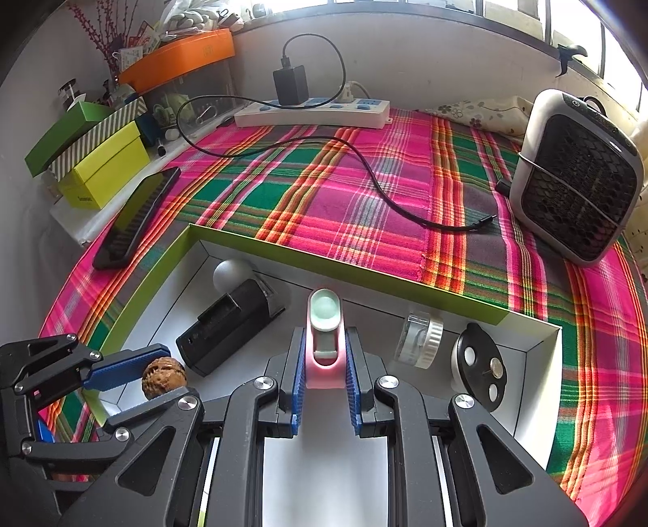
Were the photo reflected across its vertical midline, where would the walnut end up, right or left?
right
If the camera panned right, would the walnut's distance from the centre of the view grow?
yes
